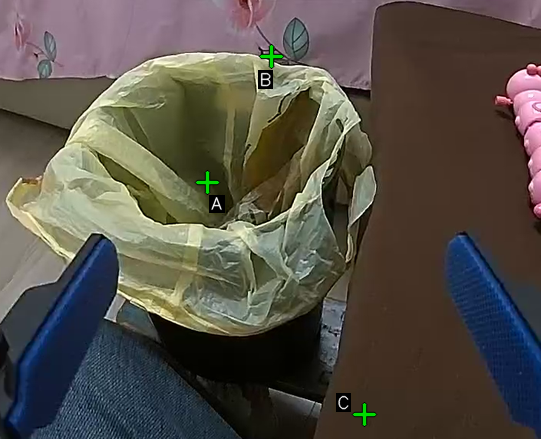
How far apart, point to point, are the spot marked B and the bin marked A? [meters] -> Approximately 0.318 m.
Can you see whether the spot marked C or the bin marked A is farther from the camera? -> The bin marked A.
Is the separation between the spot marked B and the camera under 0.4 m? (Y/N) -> N.
